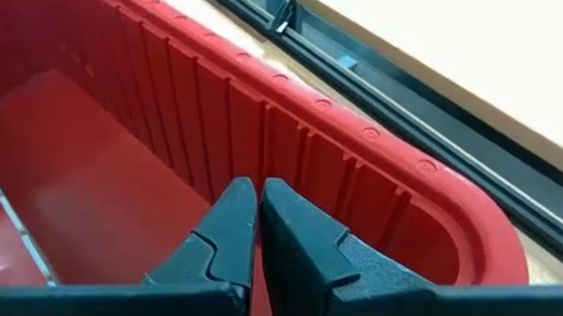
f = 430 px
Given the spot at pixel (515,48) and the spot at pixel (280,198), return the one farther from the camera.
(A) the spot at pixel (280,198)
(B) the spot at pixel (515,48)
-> B
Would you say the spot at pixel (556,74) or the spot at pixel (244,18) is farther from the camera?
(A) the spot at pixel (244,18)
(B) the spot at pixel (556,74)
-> A
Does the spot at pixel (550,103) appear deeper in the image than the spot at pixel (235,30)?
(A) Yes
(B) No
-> B
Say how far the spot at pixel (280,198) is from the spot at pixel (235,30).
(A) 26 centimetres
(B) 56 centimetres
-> B
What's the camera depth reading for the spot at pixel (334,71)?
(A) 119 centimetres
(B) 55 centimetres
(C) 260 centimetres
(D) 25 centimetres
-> B
